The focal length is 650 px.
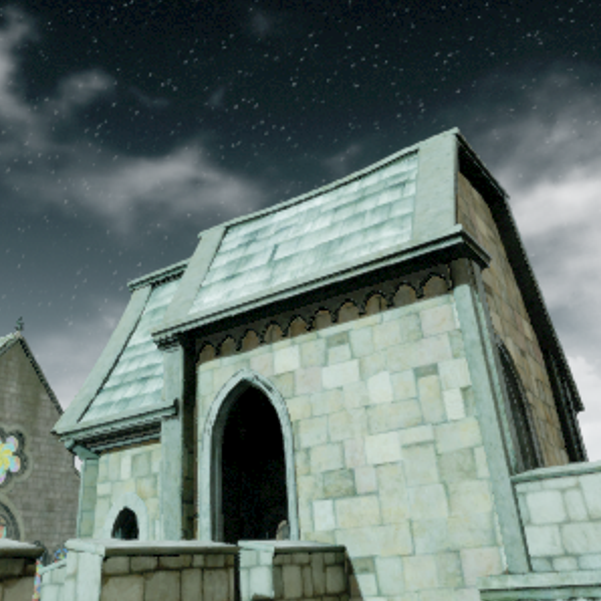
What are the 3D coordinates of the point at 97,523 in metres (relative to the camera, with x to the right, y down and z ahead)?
(-4.26, 4.61, 13.95)

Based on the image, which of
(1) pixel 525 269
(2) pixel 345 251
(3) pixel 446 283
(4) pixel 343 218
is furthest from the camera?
(1) pixel 525 269

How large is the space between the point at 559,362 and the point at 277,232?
7.08 m

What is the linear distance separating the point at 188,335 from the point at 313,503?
4326 mm

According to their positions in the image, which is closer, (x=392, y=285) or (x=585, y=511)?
(x=585, y=511)

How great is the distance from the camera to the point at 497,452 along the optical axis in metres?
9.80

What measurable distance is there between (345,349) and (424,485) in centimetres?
265

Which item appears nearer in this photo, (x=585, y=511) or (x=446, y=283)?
(x=585, y=511)

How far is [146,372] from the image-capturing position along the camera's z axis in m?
14.9

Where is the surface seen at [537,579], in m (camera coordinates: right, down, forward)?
(3.09, 3.62, 8.99)

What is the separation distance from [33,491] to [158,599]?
4078 cm

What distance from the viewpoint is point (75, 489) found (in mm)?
46472

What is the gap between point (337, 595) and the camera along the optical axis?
10.3 m

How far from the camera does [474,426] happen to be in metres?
10.1

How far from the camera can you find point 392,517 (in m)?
10.5

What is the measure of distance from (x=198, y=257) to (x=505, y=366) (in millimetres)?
7092

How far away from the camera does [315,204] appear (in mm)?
13894

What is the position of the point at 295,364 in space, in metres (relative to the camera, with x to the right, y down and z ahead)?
(-0.11, 1.15, 12.29)

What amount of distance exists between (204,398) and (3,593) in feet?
24.5

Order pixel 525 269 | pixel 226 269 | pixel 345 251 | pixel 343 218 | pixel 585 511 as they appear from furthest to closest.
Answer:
pixel 525 269 > pixel 226 269 > pixel 343 218 > pixel 345 251 > pixel 585 511

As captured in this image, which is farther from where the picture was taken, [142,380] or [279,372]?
[142,380]

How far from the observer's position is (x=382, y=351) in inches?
447

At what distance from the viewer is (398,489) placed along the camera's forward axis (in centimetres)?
1054
